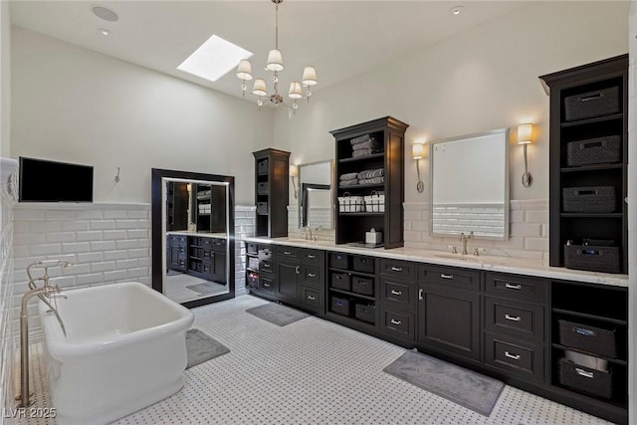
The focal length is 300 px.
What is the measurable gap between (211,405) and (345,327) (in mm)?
1826

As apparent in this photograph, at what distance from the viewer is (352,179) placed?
13.2ft

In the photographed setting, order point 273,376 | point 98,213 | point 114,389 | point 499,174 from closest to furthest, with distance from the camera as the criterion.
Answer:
point 114,389 < point 273,376 < point 499,174 < point 98,213

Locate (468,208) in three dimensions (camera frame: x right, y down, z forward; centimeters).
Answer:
(162, -4, 329)

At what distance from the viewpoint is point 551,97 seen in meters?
2.46

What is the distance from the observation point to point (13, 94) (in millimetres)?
3150

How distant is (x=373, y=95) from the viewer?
417 cm

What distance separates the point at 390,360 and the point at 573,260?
1.73 m

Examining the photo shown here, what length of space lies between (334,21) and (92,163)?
128 inches

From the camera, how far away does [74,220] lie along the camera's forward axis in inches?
138

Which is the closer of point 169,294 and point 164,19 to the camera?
point 164,19

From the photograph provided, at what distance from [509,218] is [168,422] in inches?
131

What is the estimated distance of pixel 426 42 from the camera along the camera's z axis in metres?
3.55

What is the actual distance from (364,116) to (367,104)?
179 mm

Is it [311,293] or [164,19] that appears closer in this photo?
[164,19]

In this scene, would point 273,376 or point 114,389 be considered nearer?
point 114,389

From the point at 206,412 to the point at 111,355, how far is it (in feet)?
2.49

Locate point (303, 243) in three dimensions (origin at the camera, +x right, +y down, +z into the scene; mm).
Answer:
(-216, 433, 4266)

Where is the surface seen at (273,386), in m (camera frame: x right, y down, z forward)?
(-0.37, 1.41, 2.46)

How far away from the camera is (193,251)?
4574 mm

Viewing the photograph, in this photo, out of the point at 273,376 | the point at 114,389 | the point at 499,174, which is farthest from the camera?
the point at 499,174

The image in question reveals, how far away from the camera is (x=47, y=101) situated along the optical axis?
3355mm

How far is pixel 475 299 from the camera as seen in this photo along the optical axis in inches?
104
